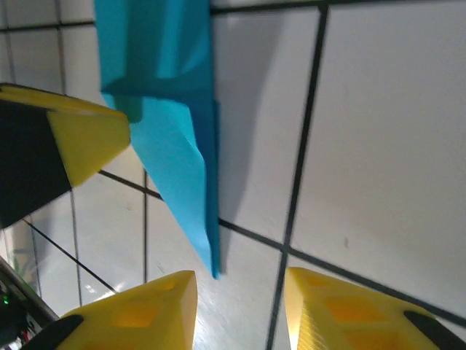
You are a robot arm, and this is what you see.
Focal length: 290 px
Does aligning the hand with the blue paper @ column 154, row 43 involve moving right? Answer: Nope.
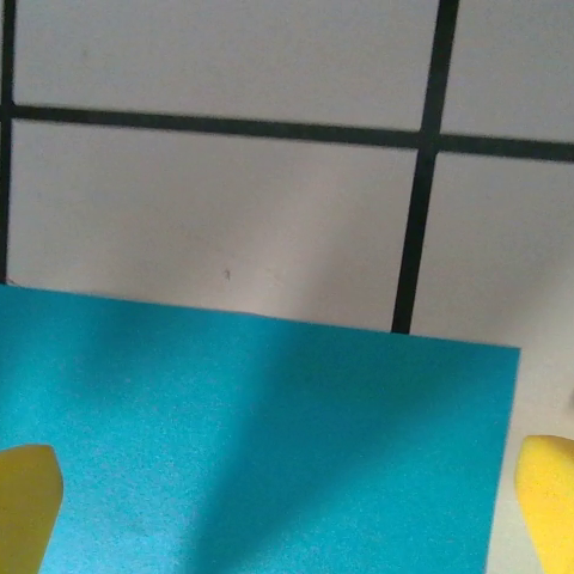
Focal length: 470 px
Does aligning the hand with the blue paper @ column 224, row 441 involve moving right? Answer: Nope.
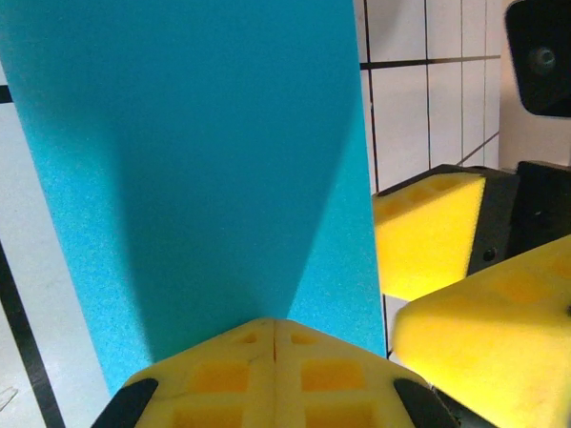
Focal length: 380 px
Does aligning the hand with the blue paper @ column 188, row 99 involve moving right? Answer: Nope.
